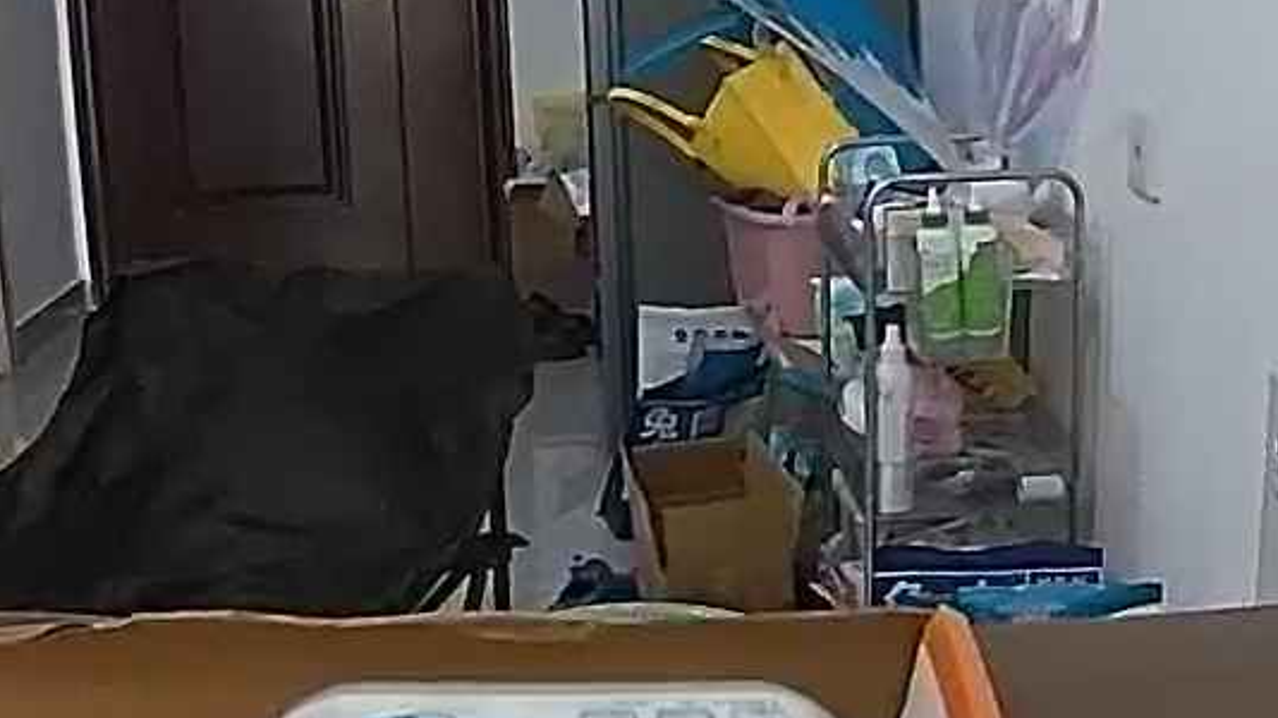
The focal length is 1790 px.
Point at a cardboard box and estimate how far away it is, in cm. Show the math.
Position in the image: (719, 508)
Edges: (644, 524), (800, 524)
Size in pixels = 800 - 644 = 156 px
Actual size ~ 19.9 cm
Distance from the camera = focal length * actual size / size in pixels = 1790 * 19.9 / 156 = 228.3 cm
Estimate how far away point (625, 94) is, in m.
2.792
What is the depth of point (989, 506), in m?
2.006
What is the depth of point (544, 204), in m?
4.421
